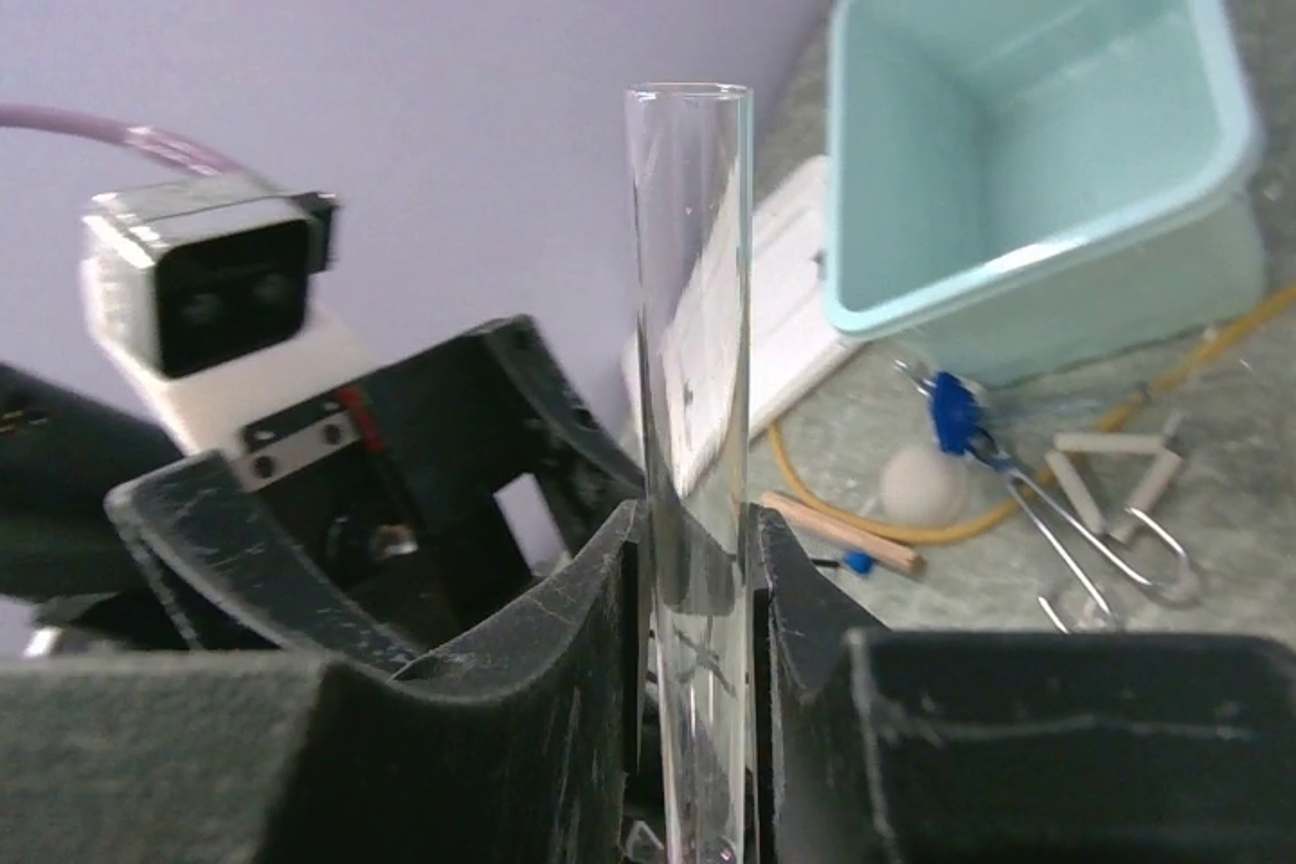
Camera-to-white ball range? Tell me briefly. Roughly 520 millimeters.
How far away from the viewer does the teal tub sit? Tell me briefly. 557 millimeters from the camera.
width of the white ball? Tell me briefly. Maybe 61 millimeters.
